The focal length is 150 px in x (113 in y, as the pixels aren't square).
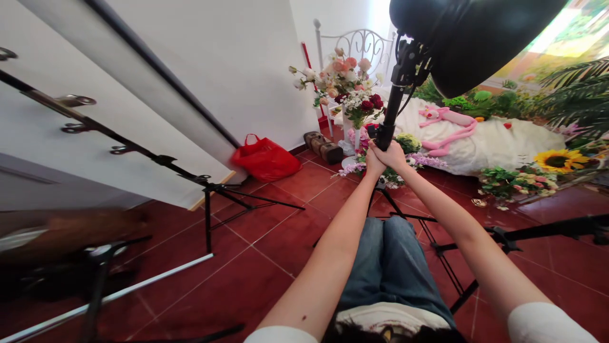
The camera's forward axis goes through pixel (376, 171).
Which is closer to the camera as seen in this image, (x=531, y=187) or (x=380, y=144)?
(x=380, y=144)

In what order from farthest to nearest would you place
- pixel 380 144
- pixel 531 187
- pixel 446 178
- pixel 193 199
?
pixel 446 178 > pixel 531 187 > pixel 193 199 > pixel 380 144

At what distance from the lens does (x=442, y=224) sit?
296 millimetres

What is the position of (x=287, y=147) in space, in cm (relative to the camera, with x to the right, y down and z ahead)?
(-95.8, -34.8, 163.7)

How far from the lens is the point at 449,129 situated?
1.594m

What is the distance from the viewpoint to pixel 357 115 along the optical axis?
993mm

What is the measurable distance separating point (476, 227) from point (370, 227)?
1.337 ft

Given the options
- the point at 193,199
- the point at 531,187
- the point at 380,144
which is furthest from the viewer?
the point at 531,187

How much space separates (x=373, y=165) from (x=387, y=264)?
427mm

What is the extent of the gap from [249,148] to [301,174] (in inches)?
19.40

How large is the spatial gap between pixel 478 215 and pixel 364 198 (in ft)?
5.374

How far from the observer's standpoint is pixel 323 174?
1566mm

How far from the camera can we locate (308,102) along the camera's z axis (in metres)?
1.344

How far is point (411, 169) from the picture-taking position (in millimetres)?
366

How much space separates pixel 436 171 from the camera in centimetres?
172.8

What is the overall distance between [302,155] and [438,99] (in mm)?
2123

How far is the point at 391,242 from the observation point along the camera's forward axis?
538 mm

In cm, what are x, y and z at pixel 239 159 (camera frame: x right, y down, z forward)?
(-105.1, -12.7, 116.5)

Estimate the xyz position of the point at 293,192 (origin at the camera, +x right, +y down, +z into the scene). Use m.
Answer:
(-0.714, 0.242, 1.306)

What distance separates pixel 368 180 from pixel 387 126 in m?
0.173

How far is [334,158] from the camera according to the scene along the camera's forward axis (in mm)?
1542

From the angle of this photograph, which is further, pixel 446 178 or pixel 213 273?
pixel 446 178
